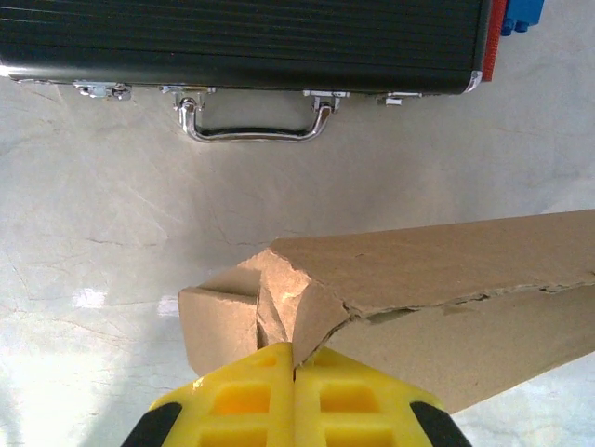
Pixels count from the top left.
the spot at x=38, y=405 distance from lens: 297 millimetres
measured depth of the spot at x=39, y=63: 181 millimetres
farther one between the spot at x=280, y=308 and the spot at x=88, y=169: the spot at x=88, y=169
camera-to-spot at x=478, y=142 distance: 337 millimetres
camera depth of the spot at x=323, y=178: 307 millimetres
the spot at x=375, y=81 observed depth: 233 millimetres
